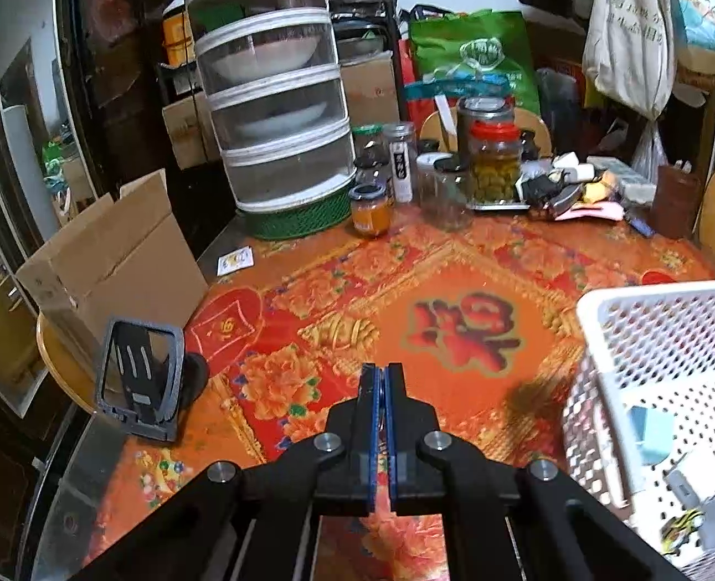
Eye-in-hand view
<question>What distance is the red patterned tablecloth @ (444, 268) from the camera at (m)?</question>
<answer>About 0.464 m</answer>
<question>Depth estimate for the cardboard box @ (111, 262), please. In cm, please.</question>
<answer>About 31.7 cm</answer>
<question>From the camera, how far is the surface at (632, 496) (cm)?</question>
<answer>About 9.4 cm</answer>
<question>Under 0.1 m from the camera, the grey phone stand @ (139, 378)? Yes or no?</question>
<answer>No</answer>
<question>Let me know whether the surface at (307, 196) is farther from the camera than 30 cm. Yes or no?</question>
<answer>Yes</answer>
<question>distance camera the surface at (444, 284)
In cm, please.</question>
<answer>About 43.8 cm</answer>
